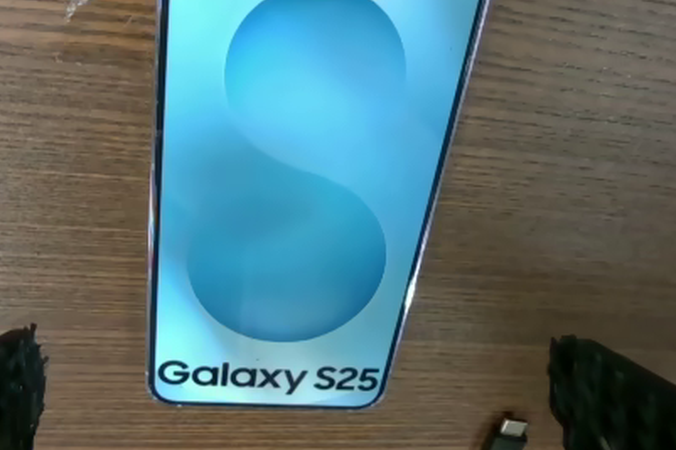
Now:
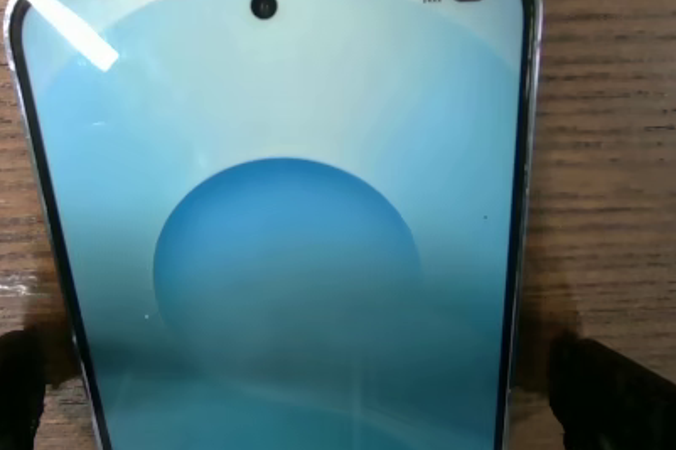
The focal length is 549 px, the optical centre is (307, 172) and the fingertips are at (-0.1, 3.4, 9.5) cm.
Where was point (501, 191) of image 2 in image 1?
[463, 34]
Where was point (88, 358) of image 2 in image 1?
[161, 124]
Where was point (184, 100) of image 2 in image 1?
out of view
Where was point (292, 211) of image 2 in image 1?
[331, 23]
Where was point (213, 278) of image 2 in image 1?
[266, 65]
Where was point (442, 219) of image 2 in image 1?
[424, 44]
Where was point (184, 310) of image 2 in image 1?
[242, 89]
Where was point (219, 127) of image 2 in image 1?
out of view
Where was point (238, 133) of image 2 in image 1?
out of view
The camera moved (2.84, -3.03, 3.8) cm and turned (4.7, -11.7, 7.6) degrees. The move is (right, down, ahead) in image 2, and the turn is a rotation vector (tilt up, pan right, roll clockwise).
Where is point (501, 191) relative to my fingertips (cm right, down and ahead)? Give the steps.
Match in image 1: (463, 34)
Lens distortion: small
With the camera's turn undone = (463, 34) rotated by (-4.7, 11.7, -7.6) degrees = (570, 44)
Shift in y = 44 - 191 = -147 px
Pixels from centre = 44 - 172 = -128 px
Depth = (focal length * move down - pixels from centre * move ahead) / shift = (549 * (-3.03) - (-128) * 3.8) / (-147) = (-1663.47 - (-486.4)) / (-147) = -1177.07 / (-147) = 8.0 cm
Right of the camera = (x - centre x) * depth / focal length = (501 - 307) * 8.0 / 549 = 2.8 cm
Down from the camera = (y - centre y) * depth / focal length = (191 - 172) * 8.0 / 549 = 0.3 cm
Offset = (right, down, depth) - fingertips = (2.8, 0.3, 8.0) - (-0.1, 3.4, 9.5) = (2.9, -3.1, -1.5) cm
Between the fingers? no
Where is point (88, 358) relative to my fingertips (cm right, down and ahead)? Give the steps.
Match in image 1: (161, 124)
Lens distortion: small
With the camera's turn undone = (161, 124) rotated by (-4.7, 11.7, -7.6) degrees = (274, 182)
Shift in x = 274 - 88 = 186 px
Pixels from centre = 274 - 307 = -33 px
Depth = (focal length * move right - pixels from centre * move ahead) / shift = (549 * 2.84 - (-33) * 3.8) / 186 = (1559.16 - (-125.4)) / 186 = 1684.56 / 186 = 9.1 cm
Right of the camera = (x - centre x) * depth / focal length = (88 - 307) * 9.1 / 549 = -3.6 cm
Down from the camera = (y - centre y) * depth / focal length = (358 - 172) * 9.1 / 549 = 3.1 cm
Offset = (right, down, depth) - fingertips = (-3.6, 3.1, 9.1) - (-0.1, 3.4, 9.5) = (-3.5, -0.3, -0.4) cm
Between the fingers? maybe
